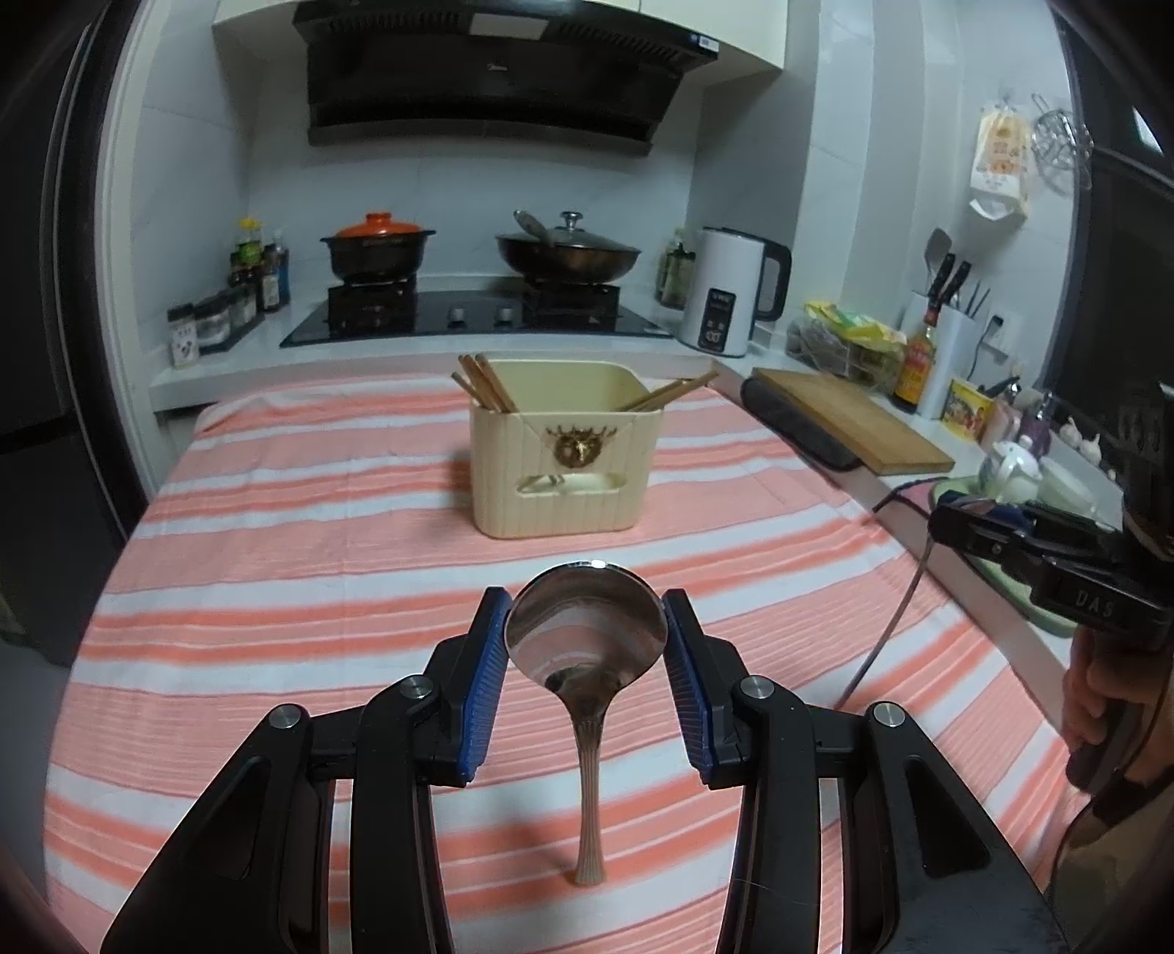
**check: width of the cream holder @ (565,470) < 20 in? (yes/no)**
Yes

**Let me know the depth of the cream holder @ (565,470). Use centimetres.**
37.8 cm

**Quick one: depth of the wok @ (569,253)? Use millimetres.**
797 mm

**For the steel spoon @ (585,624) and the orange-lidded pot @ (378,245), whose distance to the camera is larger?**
The orange-lidded pot

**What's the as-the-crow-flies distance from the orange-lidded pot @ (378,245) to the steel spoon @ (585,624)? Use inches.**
34.9 in

